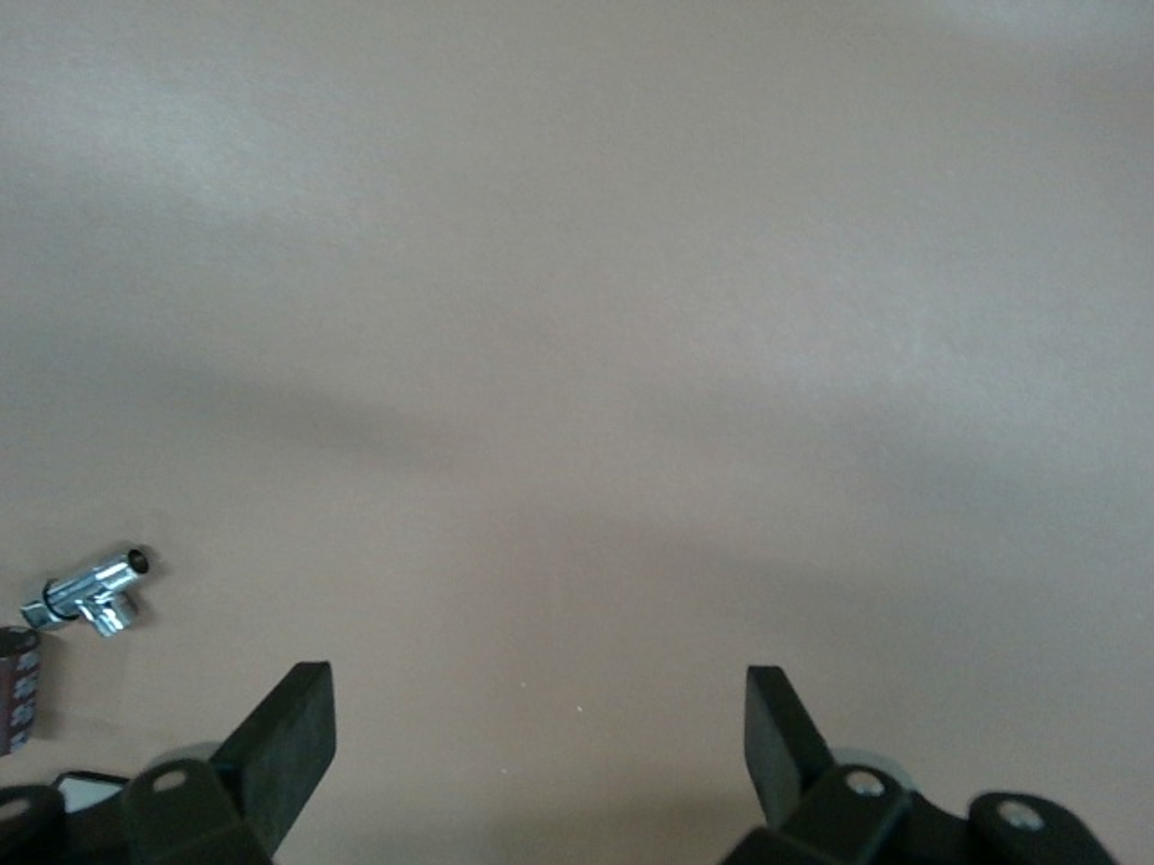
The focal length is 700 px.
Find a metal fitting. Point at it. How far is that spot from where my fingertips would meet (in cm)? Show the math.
Where the fingertips would meet: at (538, 704), depth: about 16.4 cm
Metal fitting: at (94, 595), depth: about 35.2 cm
Ahead = object depth - fingertip depth = 35.2 - 16.4 = 18.8 cm
Right of the fingertips: about -23.8 cm
Down from the fingertips: about 1.7 cm
Total distance = sqrt(ahead^2 + right^2 + down^2) = sqrt(18.8^2 + (-23.8)^2 + 1.7^2) = 30.4 cm
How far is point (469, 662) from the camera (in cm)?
39.2
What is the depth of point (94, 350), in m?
0.345
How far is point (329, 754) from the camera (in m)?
0.147
